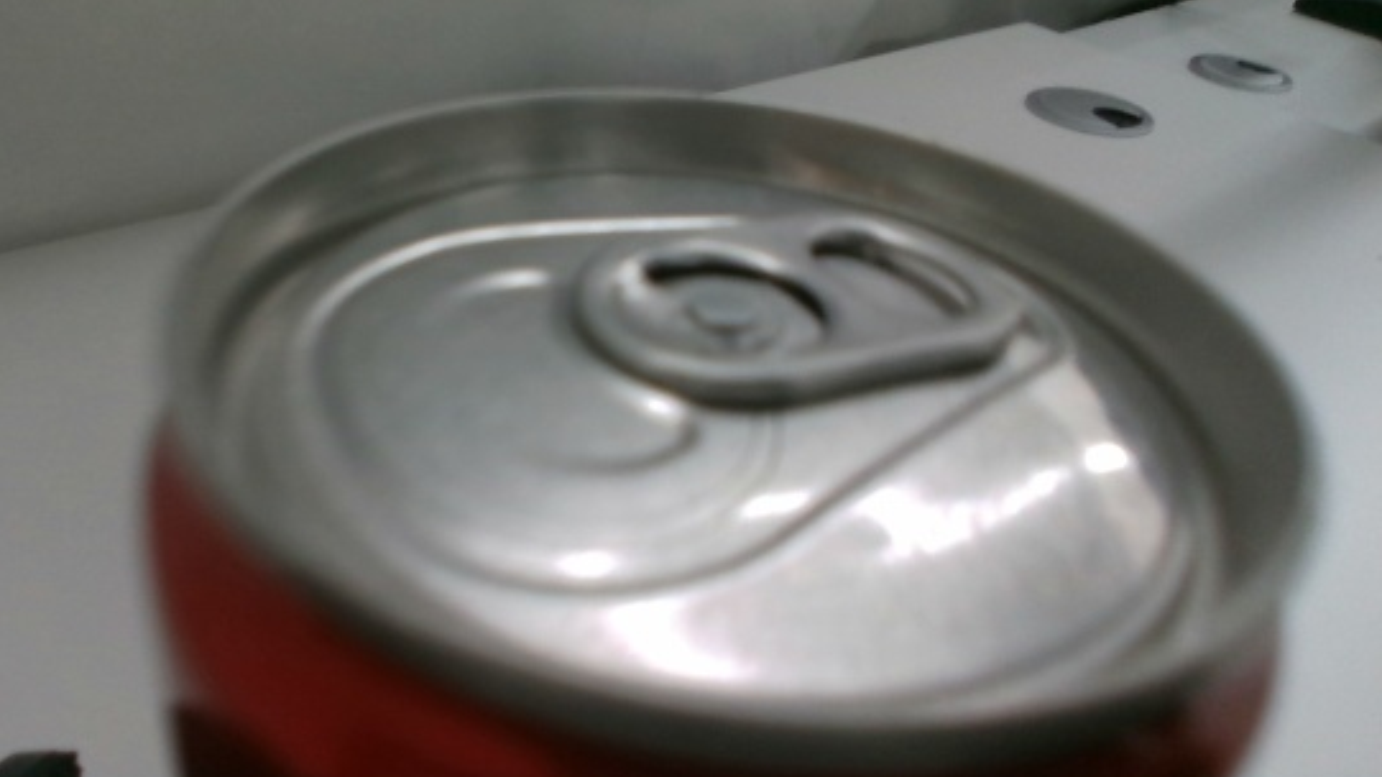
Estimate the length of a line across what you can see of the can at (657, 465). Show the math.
Actual span ≈ 24.8 cm
Opposite edges: (151, 465), (1306, 465)
Span in the image = 1306 - 151 = 1155 px
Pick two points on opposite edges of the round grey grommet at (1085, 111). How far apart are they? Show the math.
Actual span ≈ 5.4 cm
Opposite edges: (1025, 99), (1153, 125)
Span in the image = √((1153 - 1025)² + (125 - 99)²) = 131 px
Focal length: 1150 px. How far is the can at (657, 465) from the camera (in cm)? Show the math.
Distance from the camera = focal length × actual span / span in the image = 1150 × 24.8 / 1155 = 24.7 cm
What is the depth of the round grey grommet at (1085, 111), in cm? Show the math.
Distance from the camera = focal length × actual span / span in the image = 1150 × 5.4 / 131 = 47.4 cm
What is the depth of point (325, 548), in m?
0.224
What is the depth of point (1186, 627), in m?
0.219
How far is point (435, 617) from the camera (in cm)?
21.3
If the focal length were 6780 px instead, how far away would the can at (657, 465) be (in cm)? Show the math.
Distance from the camera = focal length × actual span / span in the image = 6780 × 24.8 / 1155 = 145.6 cm
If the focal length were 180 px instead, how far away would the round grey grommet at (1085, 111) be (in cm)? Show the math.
Distance from the camera = focal length × actual span / span in the image = 180 × 5.4 / 131 = 7.4 cm
